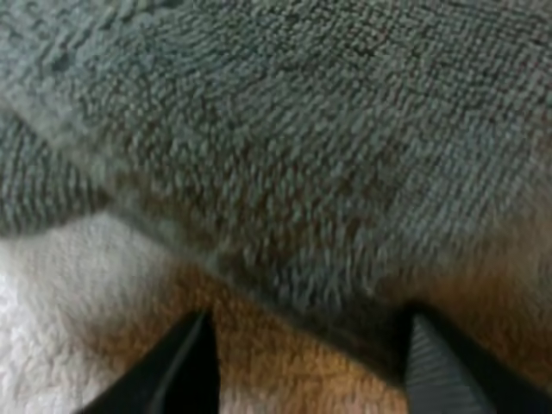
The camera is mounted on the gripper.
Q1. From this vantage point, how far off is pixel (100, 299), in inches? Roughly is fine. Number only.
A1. 6

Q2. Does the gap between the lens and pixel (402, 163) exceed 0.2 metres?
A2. No.

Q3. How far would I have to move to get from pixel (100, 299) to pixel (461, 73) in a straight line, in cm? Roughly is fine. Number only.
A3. 11

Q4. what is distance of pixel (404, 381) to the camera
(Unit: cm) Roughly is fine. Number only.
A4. 13

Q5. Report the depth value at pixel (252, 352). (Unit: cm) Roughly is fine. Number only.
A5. 14

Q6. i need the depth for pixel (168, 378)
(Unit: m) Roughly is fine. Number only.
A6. 0.08

